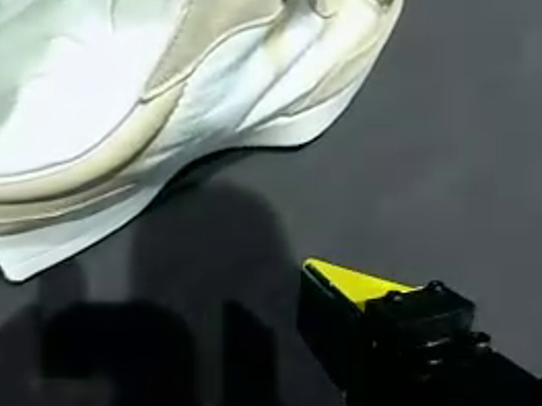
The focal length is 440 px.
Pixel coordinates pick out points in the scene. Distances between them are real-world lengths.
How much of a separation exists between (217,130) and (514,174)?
20.9 cm

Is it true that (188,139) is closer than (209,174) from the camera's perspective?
Yes

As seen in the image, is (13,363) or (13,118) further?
(13,363)

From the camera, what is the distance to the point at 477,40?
0.281 metres

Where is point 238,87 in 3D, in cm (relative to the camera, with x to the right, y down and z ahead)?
(-1.1, -3.9, 14.6)

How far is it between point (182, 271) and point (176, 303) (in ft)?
0.051

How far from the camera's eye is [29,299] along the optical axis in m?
0.176

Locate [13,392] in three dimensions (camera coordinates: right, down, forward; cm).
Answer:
(-10.8, 9.5, 16.3)

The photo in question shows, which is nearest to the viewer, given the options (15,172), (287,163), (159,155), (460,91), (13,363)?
(15,172)

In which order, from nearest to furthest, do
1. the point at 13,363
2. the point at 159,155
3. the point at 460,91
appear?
the point at 159,155
the point at 13,363
the point at 460,91

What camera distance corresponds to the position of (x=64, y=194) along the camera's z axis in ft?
0.406

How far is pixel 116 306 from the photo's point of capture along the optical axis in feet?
0.609

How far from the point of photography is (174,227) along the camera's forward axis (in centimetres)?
20.1

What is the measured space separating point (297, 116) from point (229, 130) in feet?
0.149

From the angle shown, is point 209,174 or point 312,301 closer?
point 312,301

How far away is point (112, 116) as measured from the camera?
11.6cm

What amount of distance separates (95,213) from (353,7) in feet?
0.484

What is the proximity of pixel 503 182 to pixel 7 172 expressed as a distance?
26.9 centimetres

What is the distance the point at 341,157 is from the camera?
23.0cm

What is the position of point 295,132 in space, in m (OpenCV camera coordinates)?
(0.012, -0.033, 0.211)

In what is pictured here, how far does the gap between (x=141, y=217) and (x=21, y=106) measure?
8.6 cm

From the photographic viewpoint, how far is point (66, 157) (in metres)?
0.114

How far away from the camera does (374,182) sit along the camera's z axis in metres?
0.231
